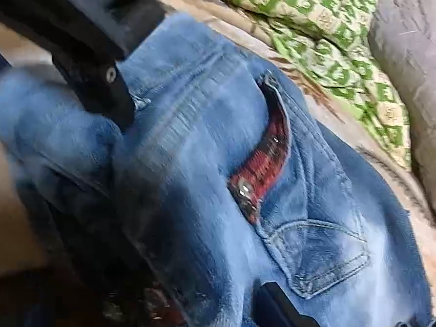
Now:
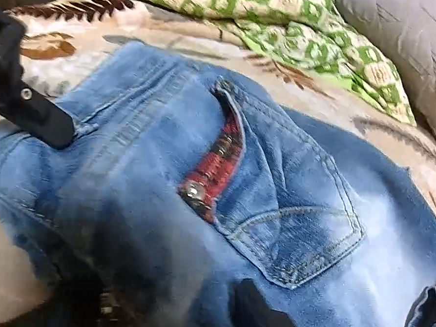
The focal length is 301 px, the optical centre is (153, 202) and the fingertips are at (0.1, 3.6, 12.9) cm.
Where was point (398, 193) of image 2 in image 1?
[396, 229]
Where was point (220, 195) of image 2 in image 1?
[264, 197]
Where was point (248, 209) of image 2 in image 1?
[284, 214]
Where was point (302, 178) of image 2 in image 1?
[325, 194]
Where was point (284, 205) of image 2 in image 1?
[310, 217]
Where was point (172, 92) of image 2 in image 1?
[224, 74]
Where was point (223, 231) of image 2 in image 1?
[262, 233]
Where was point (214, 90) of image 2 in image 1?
[262, 84]
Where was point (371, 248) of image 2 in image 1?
[372, 274]
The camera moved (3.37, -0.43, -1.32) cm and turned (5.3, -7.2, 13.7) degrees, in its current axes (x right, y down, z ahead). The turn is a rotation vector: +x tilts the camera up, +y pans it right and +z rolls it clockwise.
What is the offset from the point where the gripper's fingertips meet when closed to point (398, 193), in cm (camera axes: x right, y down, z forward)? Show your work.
Match in image 1: (396, 229)
Lens distortion: too large to triangulate
Depth by eye ≈ 16.3 cm
Right of the camera ≈ 17.6 cm
Down from the camera ≈ -0.7 cm
Offset = (right, down, depth) − fingertips = (17.6, -0.7, 16.3) − (0.1, 3.6, 12.9) = (17.5, -4.3, 3.4) cm
Would closing now pinch that exact spot? no
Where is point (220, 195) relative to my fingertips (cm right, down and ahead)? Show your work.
Match in image 1: (264, 197)
Lens distortion: small
With the camera's turn undone = (264, 197) rotated by (-5.3, 7.2, -13.7) degrees = (307, 193)
Parallax in x = 307 − 220 = 87 px
Pixels from centre = 307 − 153 = 154 px
Depth = (focal length × move right − pixels from centre × move ahead) / parallax = (301 × 3.37 − 154 × (-1.32)) / 87 = (1014.37 − (-203.28)) / 87 = 1217.65 / 87 = 14.0 cm
Right of the camera = (x − centre x) × depth / focal length = (220 − 153) × 14.0 / 301 = 3.1 cm
Down from the camera = (y − centre y) × depth / focal length = (195 − 202) × 14.0 / 301 = -0.3 cm
Offset = (right, down, depth) − fingertips = (3.1, -0.3, 14.0) − (0.1, 3.6, 12.9) = (3.0, -3.9, 1.1) cm
Would closing now pinch that exact spot? no
